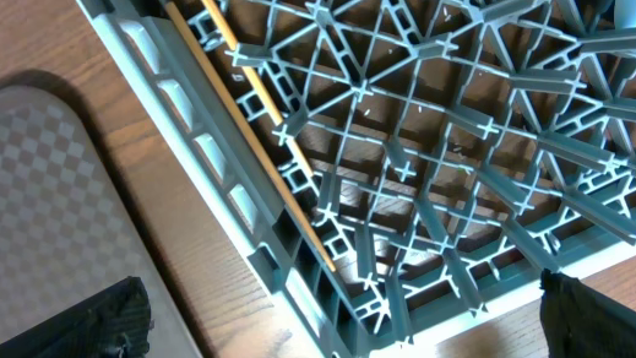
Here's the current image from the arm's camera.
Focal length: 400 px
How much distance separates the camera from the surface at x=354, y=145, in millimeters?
321 mm
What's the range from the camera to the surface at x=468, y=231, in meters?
0.333 m
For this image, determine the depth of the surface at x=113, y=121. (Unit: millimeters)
337 mm
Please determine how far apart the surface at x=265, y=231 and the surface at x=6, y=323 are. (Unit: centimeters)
30.7 cm
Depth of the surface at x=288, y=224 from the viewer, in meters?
0.318 m
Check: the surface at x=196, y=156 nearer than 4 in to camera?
no
